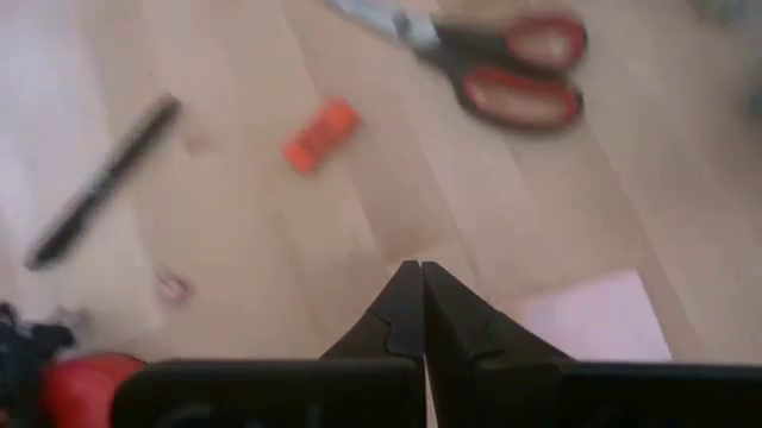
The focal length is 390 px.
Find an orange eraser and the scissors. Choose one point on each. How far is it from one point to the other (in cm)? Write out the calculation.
Orange eraser: pixel (326, 131), depth: about 23.5 cm
Scissors: pixel (514, 90), depth: about 22.6 cm
Gap in the image plane: about 11.3 cm
Depth gap = 23.5 - 22.6 = 0.9 cm
Straight-line distance = sqrt(gap in the image plane^2 + depth gap^2) = sqrt(11.3^2 + 0.9^2) = 11.3 cm
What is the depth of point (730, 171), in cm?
20.6
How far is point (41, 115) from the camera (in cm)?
26.4
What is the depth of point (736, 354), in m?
0.194
